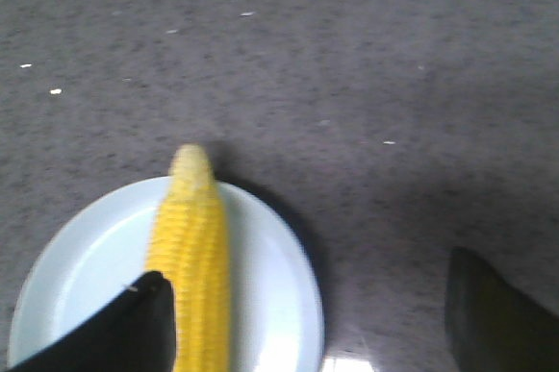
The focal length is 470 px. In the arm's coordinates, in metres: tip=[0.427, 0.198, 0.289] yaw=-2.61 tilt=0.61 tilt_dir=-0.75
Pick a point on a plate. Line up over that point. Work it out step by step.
Plate: pixel (93, 258)
Where the gripper would land: (371, 288)
Error right in the image ≈ -0.172 m
Error up in the image ≈ 0.023 m
Image right, in the arm's axes = (cos(yaw), sin(yaw)) = (cos(-2.61), sin(-2.61)) = (-0.862, -0.507)
Image up, in the arm's axes = (-sin(yaw), cos(yaw)) = (0.507, -0.862)
Move = error right · image right + error up · image up = -0.172 · (-0.862, -0.507) + 0.023 · (0.507, -0.862) = (0.160, 0.067) m
Target = tip + move = (0.427, 0.198) + (0.160, 0.067) = (0.587, 0.265) m
Distance to move = √(0.160² + 0.067²) = 0.173 m
Already lined up (within 0.02 m)? 0.173 ≥ 0.02, so no
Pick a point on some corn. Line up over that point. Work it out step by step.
Corn: pixel (188, 250)
Where the gripper would land: (371, 288)
Error right in the image ≈ -0.088 m
Error up in the image ≈ 0.023 m
Image right, in the arm's axes = (cos(yaw), sin(yaw)) = (cos(-2.61), sin(-2.61)) = (-0.862, -0.507)
Image up, in the arm's axes = (-sin(yaw), cos(yaw)) = (0.507, -0.862)
Move = error right · image right + error up · image up = -0.088 · (-0.862, -0.507) + 0.023 · (0.507, -0.862) = (0.088, 0.025) m
Target = tip + move = (0.427, 0.198) + (0.088, 0.025) = (0.515, 0.223) m
Distance to move = √(0.088² + 0.025²) = 0.091 m
Already lined up (within 0.02 m)? 0.091 ≥ 0.02, so no
